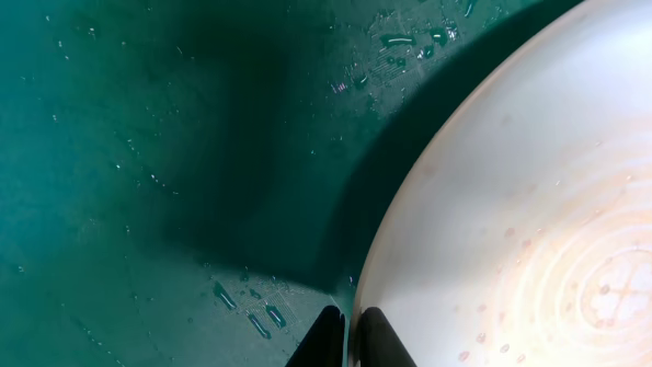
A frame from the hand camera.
Turning the picture 90 degrees clockwise into portrait, which half would hold the pale plate at pixel (548,219), the bottom or top?
1: top 2: bottom
2
To move the green tray at pixel (143,164) toward the middle of the image, do I slide it right or left?
1: left 2: right
2
